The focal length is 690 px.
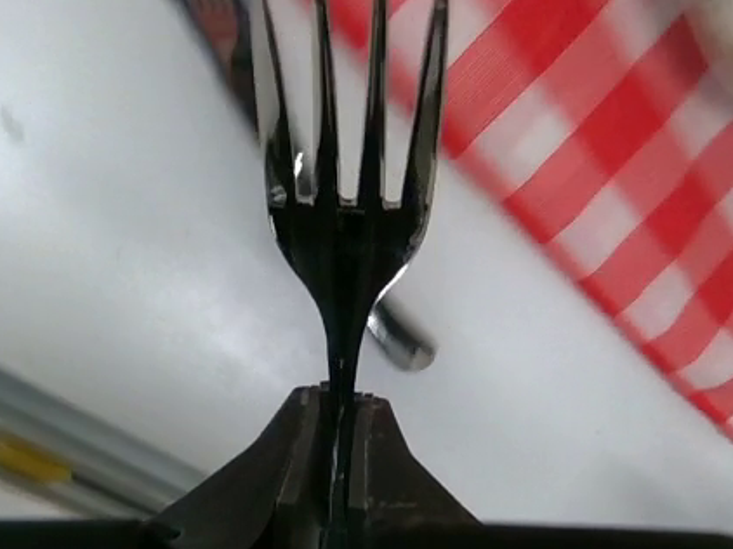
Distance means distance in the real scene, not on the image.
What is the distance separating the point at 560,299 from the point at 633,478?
14.7 cm

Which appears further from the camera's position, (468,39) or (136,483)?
(136,483)

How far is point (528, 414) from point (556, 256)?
96mm

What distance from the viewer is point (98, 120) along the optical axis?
0.230m

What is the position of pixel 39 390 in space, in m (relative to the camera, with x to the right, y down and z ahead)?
(-0.131, 0.046, 0.269)

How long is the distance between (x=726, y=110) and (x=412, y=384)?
0.579ft

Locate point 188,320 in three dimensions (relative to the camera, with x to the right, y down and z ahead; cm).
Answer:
(-7.1, 1.9, 27.2)

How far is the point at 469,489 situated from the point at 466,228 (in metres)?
0.154

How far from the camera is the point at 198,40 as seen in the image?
227 millimetres

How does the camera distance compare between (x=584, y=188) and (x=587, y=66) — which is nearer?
(x=587, y=66)

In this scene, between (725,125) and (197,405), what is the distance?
0.252 m

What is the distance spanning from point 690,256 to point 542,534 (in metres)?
0.312

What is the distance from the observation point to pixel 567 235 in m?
0.285

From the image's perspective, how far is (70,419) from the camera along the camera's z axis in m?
0.279

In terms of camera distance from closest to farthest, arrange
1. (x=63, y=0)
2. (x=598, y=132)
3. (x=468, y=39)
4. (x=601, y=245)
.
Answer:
(x=63, y=0) → (x=468, y=39) → (x=598, y=132) → (x=601, y=245)

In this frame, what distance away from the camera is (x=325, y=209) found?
0.118 meters

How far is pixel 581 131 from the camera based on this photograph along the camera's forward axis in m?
0.268

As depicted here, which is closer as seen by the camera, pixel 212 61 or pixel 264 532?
pixel 264 532

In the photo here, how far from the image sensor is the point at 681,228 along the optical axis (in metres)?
0.303

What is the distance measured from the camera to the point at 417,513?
0.081 meters

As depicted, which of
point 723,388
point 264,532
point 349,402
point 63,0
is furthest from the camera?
point 723,388

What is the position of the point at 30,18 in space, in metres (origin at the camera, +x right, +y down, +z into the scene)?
(-0.102, -0.077, 0.212)

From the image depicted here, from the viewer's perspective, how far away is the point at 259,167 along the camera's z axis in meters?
0.251
